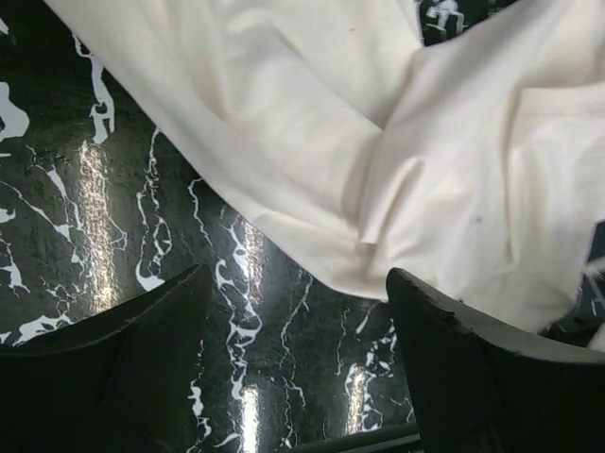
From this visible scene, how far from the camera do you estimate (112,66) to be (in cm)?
21.5

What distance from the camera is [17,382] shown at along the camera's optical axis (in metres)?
0.049

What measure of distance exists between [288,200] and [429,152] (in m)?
0.103

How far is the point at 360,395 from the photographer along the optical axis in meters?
0.353

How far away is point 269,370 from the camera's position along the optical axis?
1.024 feet

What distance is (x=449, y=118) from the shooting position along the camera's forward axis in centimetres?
24.0

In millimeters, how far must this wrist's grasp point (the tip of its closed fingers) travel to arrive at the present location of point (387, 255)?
134

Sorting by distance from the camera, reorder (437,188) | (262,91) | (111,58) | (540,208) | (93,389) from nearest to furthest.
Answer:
(93,389)
(111,58)
(262,91)
(437,188)
(540,208)

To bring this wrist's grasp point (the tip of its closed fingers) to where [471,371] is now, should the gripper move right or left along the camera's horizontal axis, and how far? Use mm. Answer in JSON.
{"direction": "right", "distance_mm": 38}

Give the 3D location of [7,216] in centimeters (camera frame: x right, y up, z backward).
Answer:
(-18.1, 0.8, -22.2)

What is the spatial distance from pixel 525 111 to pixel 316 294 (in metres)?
0.218

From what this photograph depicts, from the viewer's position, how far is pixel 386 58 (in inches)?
10.49

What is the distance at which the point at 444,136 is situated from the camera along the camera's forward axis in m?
0.241

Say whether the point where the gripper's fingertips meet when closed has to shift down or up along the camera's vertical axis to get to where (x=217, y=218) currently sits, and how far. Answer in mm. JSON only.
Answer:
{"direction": "up", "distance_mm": 28}

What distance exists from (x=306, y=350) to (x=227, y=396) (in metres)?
0.076

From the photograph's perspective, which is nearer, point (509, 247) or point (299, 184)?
point (299, 184)

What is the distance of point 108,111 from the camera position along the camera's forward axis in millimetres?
223

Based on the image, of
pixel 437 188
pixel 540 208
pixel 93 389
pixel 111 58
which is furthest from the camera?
pixel 540 208

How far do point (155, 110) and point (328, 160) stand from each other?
123mm

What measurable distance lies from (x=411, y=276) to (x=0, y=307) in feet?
0.843

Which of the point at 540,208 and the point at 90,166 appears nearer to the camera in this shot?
the point at 90,166

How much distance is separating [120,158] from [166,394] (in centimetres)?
17.8

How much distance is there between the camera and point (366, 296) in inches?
12.05

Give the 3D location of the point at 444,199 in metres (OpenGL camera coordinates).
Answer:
(0.104, 0.022, -0.271)

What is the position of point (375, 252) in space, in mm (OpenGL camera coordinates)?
(54, -17, -280)

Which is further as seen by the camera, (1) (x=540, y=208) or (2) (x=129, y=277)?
(1) (x=540, y=208)

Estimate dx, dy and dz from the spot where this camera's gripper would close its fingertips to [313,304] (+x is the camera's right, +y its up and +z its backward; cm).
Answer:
(1.0, -4.3, -15.8)
